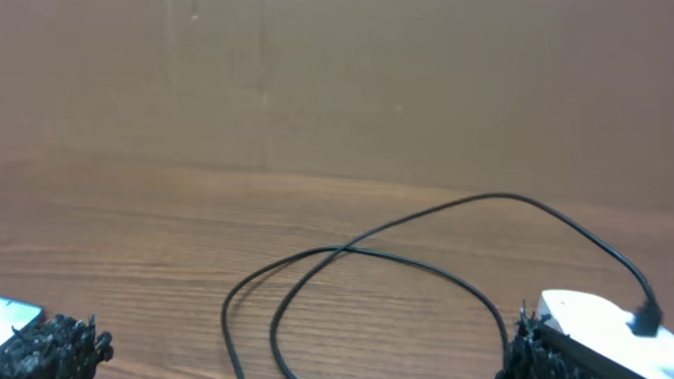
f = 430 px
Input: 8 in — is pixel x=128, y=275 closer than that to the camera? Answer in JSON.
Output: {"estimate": false}
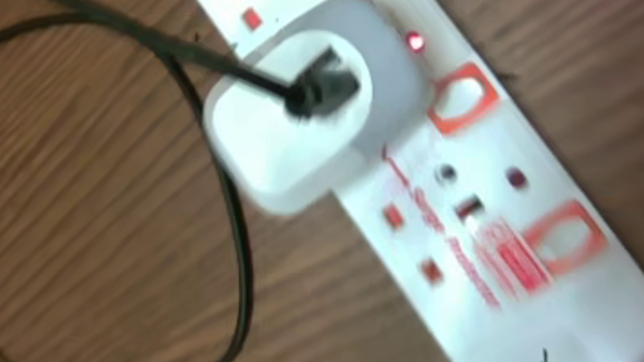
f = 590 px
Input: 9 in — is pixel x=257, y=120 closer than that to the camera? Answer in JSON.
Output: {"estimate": true}
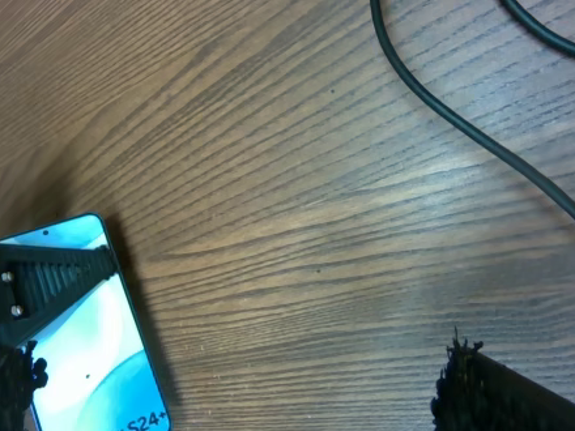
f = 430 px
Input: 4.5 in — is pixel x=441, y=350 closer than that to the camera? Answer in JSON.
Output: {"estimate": false}
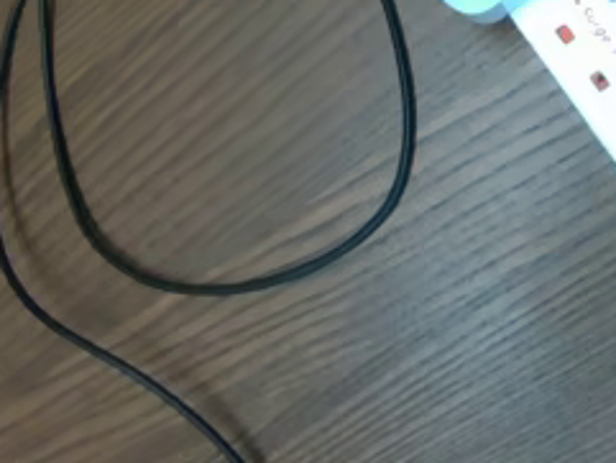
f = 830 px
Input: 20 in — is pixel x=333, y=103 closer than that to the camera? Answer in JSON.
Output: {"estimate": true}
